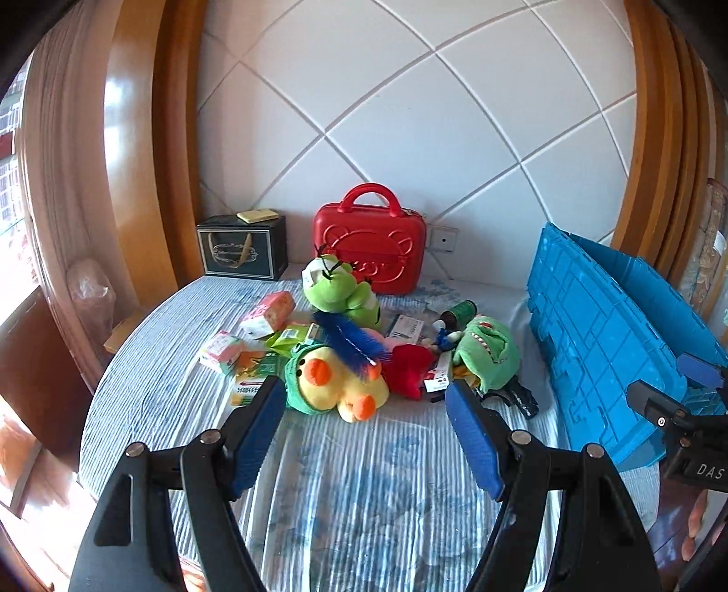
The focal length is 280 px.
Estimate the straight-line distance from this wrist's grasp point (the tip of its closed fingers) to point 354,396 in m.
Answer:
0.32

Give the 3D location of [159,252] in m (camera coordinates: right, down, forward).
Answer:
(-0.723, -0.207, 0.776)

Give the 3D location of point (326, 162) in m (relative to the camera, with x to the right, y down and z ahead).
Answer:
(-0.111, -0.434, 0.731)

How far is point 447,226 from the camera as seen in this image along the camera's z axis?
2.640 feet

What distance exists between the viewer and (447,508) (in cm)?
33.4

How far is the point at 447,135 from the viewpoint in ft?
2.12

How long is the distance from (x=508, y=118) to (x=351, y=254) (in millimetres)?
613

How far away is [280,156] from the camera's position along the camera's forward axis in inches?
28.57

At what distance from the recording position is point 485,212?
2.494ft

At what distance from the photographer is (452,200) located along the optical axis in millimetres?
756

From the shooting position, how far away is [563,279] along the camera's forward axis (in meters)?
0.48

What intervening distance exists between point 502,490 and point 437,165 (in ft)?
2.67

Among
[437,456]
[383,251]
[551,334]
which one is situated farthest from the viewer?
[383,251]

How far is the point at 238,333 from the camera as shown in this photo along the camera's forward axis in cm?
61.5

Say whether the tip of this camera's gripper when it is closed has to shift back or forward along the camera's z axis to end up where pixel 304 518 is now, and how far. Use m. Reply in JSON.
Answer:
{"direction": "forward", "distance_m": 0.178}

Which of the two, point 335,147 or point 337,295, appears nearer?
point 337,295

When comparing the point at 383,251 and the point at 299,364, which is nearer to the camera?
the point at 299,364

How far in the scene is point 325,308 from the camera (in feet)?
1.88

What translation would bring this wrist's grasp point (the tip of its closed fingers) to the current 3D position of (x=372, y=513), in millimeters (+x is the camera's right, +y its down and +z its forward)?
(12, 255, 197)

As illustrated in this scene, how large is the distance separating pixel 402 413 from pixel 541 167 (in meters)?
0.80

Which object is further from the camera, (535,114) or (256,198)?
(256,198)

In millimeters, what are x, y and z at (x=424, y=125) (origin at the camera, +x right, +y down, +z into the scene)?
(164, -514, 642)

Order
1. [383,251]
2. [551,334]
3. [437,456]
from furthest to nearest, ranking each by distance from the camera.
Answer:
[383,251] → [551,334] → [437,456]

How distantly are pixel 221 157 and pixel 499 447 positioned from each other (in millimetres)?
985

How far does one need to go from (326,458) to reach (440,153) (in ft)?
2.57

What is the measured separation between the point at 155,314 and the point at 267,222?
0.42 meters

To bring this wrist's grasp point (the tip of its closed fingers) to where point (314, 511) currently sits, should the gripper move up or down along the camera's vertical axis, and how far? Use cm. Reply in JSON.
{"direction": "down", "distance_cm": 24.8}
